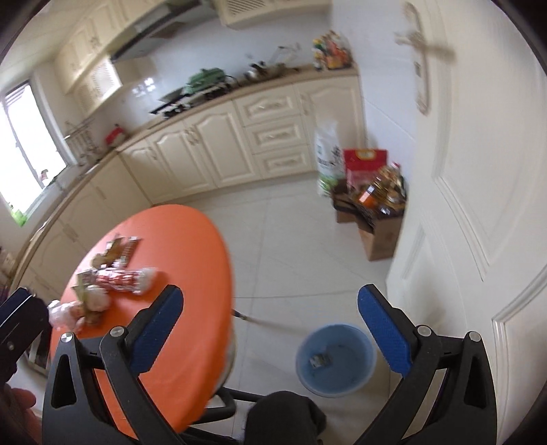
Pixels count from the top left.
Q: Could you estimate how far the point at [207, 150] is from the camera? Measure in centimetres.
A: roughly 138.7 centimetres
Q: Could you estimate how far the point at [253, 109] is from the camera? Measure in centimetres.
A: roughly 115.2 centimetres
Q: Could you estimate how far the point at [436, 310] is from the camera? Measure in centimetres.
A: roughly 33.5 centimetres
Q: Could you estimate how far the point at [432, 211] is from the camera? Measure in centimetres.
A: roughly 36.4 centimetres
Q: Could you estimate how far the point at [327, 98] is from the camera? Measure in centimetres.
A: roughly 105.4 centimetres
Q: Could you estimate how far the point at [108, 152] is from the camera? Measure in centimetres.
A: roughly 170.8 centimetres
